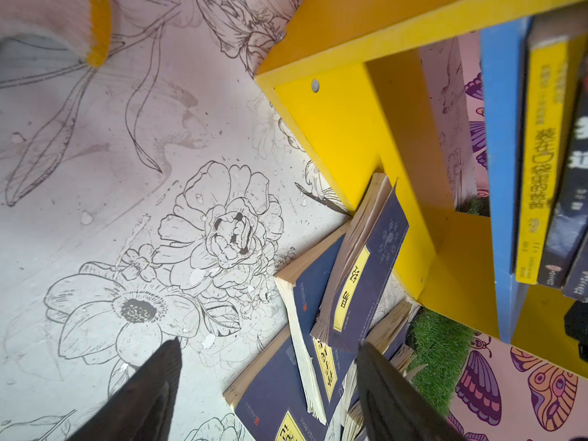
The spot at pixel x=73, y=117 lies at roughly 0.113 meters from the camera.
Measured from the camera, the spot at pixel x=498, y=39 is 0.097 meters away.
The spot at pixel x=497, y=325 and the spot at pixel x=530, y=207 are 0.367 meters apart.
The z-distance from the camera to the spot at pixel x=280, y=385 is 0.253 meters.
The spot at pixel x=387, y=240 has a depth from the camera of 0.333 meters.
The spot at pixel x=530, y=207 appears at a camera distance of 0.153 meters.
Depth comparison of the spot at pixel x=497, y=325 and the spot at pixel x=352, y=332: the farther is the spot at pixel x=497, y=325.
